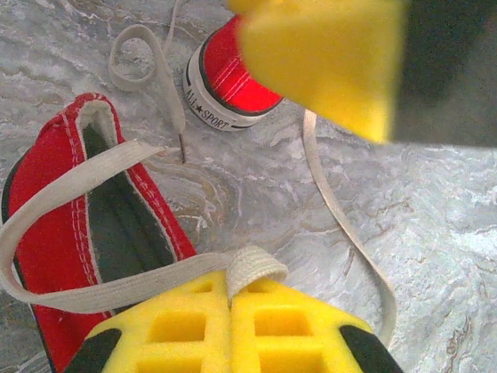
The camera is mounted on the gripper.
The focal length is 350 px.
Input: Need the left-right offset of the red shoe near 119,231 wrt the fingertips. I need it in centimeters. Count right as positive.
Output: -3.9
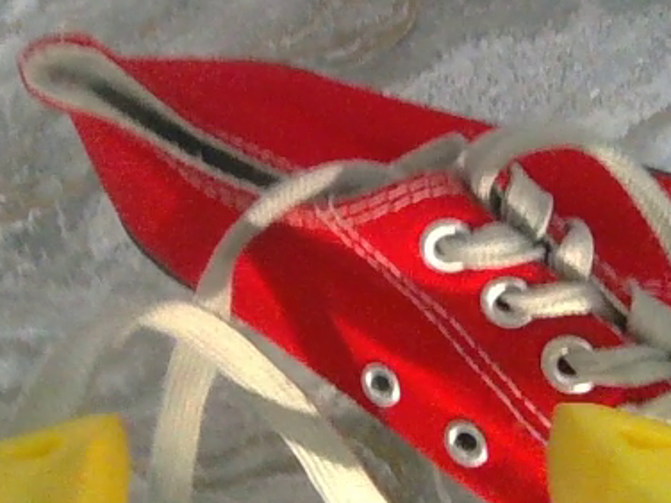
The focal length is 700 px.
Input: Need the left-right offset of the red shoe near 454,330 wrt the fingertips. I need it in centimeters. Use signs: + is right.
Output: +2.2
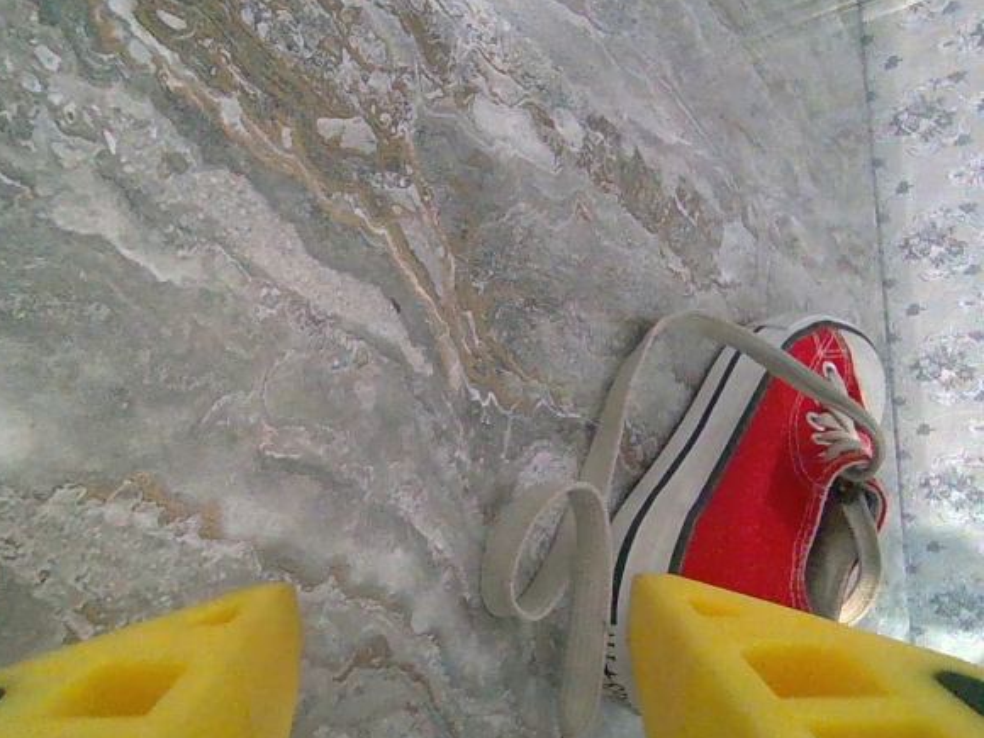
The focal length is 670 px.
Input: Need the left-right offset of the shoe wrt the fingertips. I need it in centimeters. Use signs: + is right.
Output: +10.0
